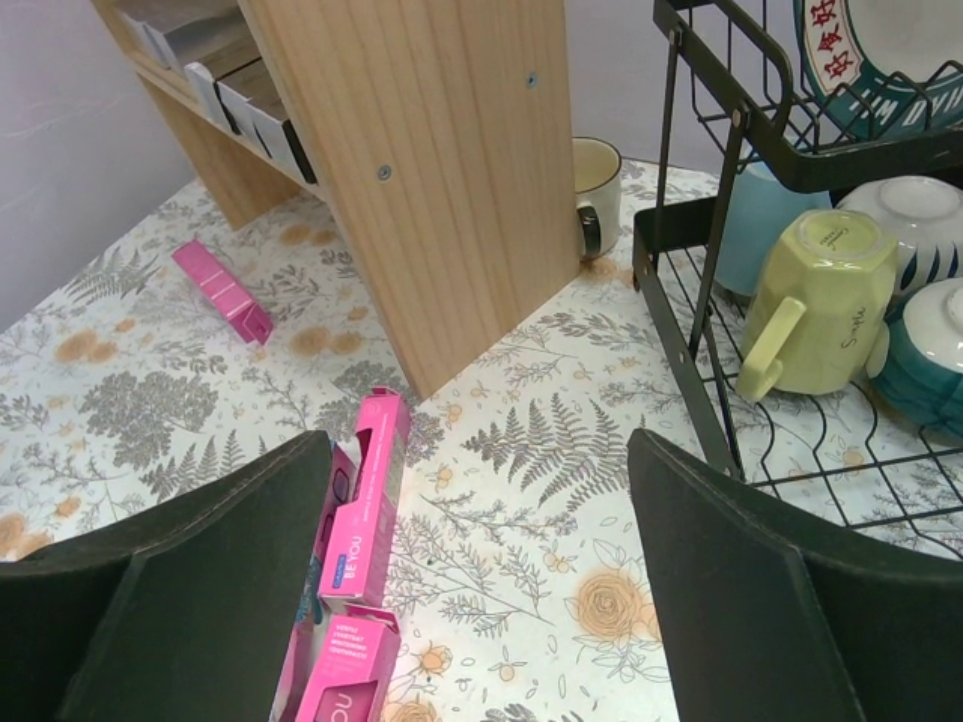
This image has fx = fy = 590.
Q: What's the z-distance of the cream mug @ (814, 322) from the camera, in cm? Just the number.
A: 36.9
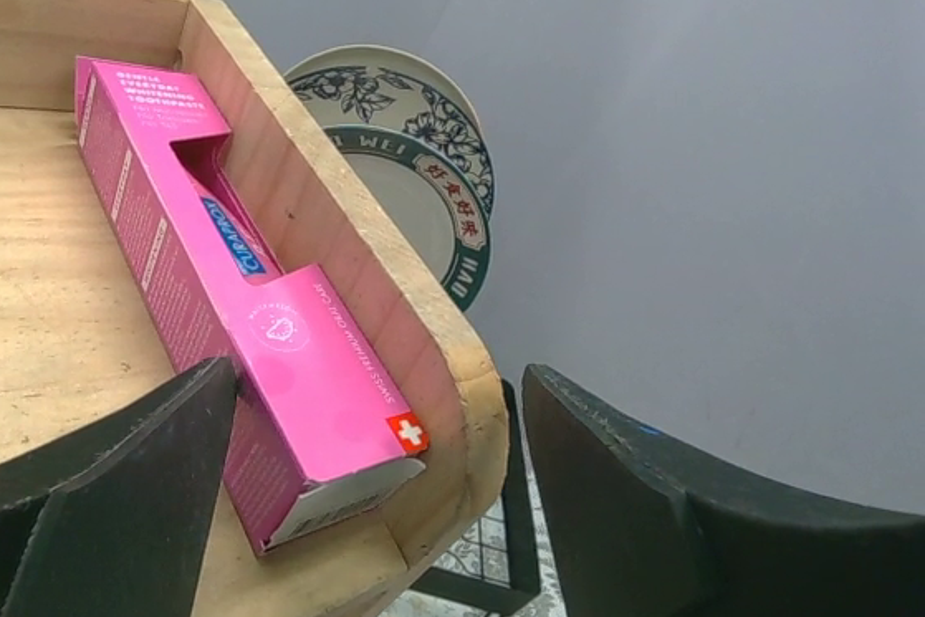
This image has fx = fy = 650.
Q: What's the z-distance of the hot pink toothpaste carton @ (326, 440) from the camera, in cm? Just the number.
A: 14.1
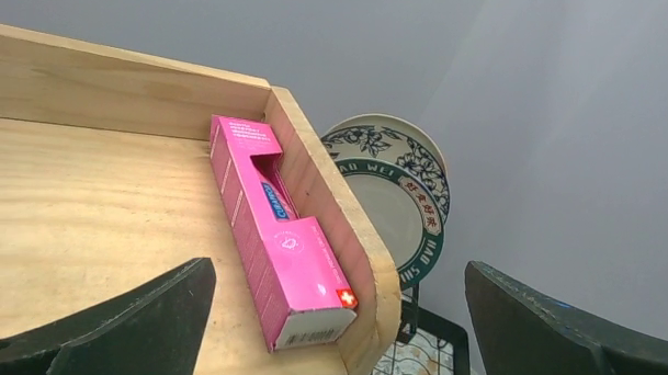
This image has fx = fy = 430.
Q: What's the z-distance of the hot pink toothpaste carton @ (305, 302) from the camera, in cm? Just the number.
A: 19.0
